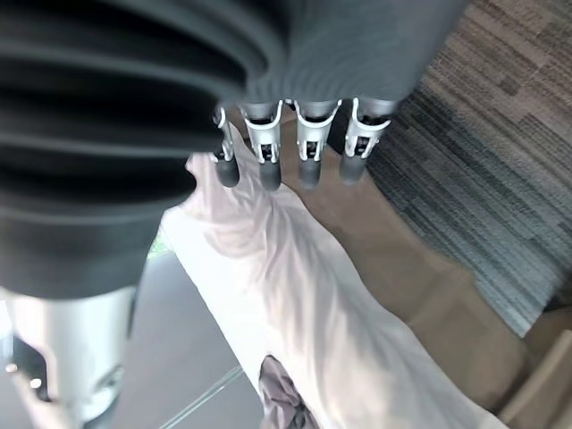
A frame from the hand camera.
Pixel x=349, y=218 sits 59.0 cm from the camera.
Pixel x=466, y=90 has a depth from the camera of 64.4 cm.
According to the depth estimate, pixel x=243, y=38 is 5.4 cm from the camera.
